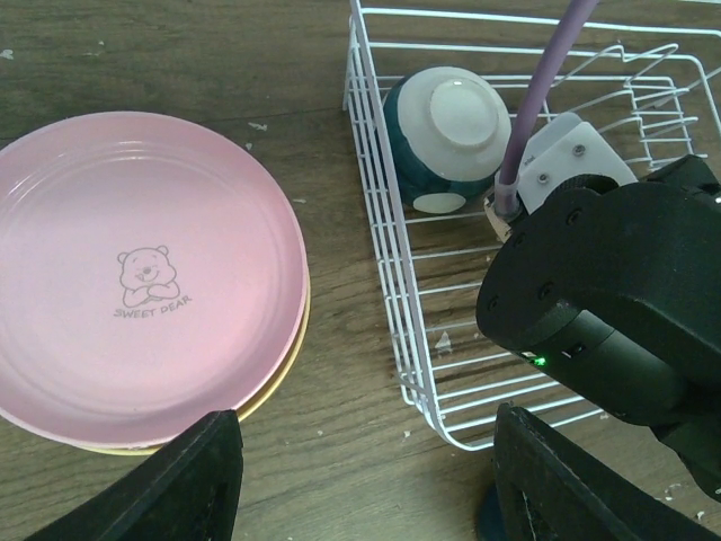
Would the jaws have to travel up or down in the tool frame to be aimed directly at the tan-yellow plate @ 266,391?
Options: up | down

down

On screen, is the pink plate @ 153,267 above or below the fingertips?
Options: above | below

above

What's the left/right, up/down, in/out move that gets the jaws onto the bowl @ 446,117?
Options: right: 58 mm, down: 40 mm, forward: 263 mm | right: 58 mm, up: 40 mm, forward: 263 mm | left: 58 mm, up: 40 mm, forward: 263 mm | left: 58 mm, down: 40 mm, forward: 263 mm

right: 58 mm, up: 40 mm, forward: 263 mm

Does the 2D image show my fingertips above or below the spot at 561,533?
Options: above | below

above

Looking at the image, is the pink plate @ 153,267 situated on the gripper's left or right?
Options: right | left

left

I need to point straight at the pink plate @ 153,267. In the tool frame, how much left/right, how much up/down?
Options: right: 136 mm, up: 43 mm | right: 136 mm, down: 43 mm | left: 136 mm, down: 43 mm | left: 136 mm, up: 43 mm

left: 136 mm, down: 43 mm

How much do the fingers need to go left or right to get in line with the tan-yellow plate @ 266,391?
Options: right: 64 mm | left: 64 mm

left: 64 mm

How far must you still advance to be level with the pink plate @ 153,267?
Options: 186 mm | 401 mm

186 mm

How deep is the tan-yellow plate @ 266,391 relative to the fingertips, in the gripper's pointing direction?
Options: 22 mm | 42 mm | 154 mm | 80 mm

154 mm

